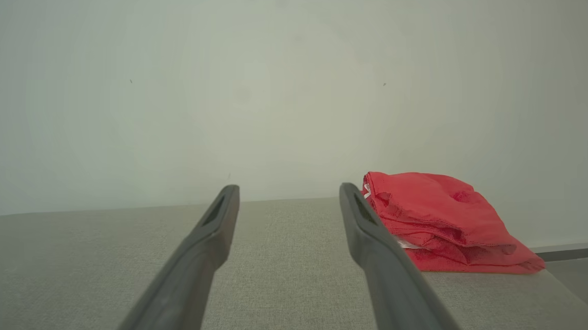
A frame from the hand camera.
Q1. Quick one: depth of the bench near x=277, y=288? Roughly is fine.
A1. approx. 11in

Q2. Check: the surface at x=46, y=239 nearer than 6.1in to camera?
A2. nope

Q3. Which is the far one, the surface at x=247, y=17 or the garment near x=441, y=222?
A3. the surface at x=247, y=17

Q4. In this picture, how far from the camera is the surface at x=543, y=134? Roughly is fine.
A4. approx. 23in

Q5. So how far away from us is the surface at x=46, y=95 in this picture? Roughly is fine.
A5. approx. 24in

